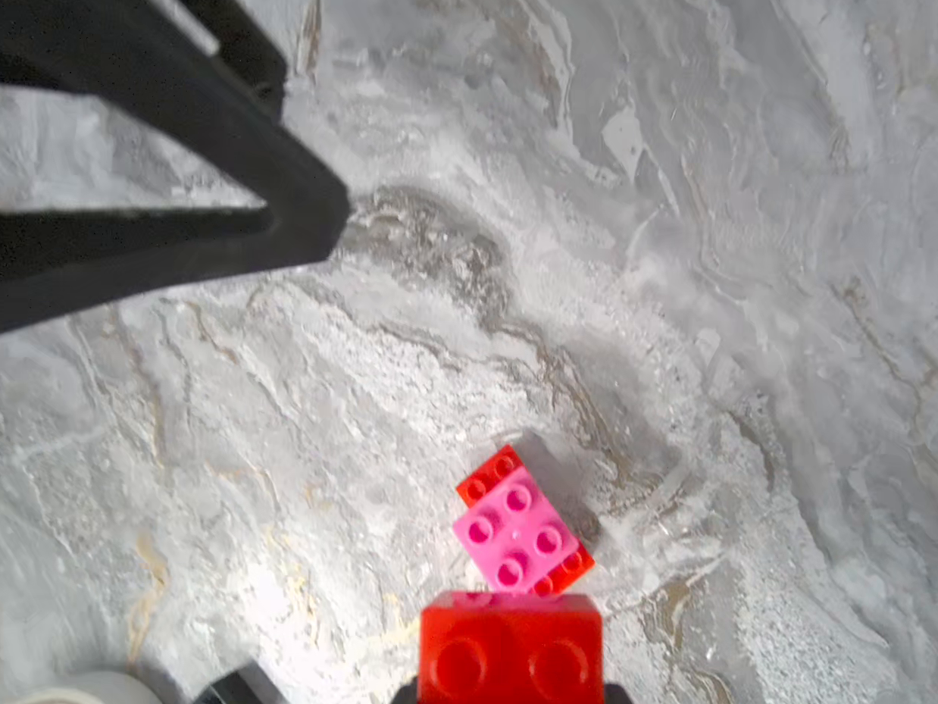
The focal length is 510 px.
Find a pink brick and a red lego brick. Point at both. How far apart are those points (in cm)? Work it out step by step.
Pink brick: at (514, 535), depth ≈ 20.8 cm
Red lego brick: at (509, 683), depth ≈ 8.6 cm
Gap in the image plane ≈ 0.1 cm
Depth gap = 20.8 - 8.6 = 12.2 cm
Total distance = √(gap in the image plane² + depth gap²) = √(0.1² + 12.2²) = 12.2 cm
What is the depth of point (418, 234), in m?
0.270
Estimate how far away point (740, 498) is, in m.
0.243
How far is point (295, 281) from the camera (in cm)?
27.1
